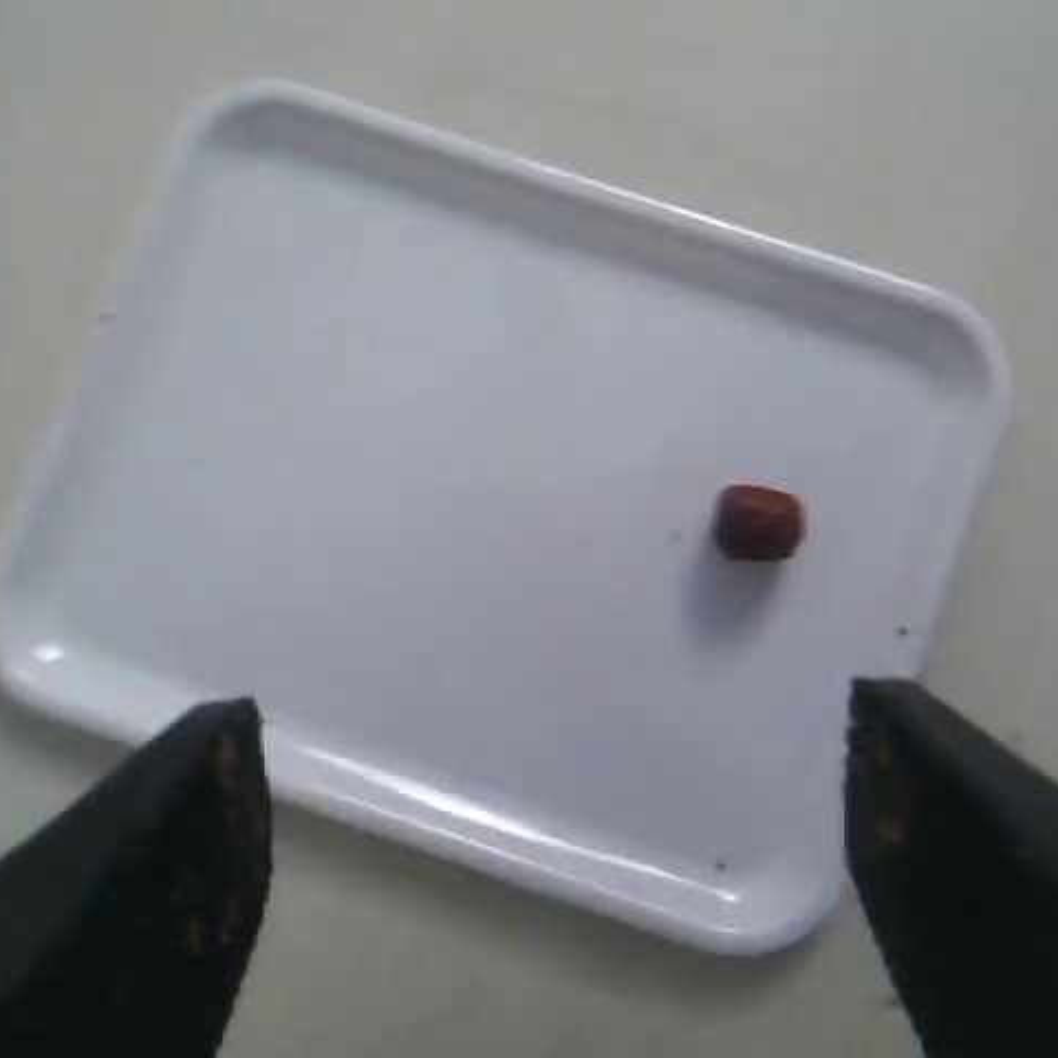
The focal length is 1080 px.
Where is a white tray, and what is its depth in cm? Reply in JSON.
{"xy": [424, 395], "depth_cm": 32.4}
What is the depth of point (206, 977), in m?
0.101
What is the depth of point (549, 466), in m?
0.321
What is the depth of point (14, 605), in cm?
31.7
